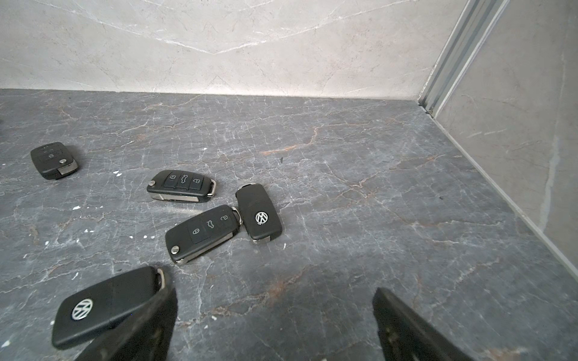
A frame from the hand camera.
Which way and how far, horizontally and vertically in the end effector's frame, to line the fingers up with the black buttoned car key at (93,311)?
Left: 13.2 cm / down: 5.4 cm.
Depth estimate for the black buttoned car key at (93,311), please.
Approx. 14.4 cm.
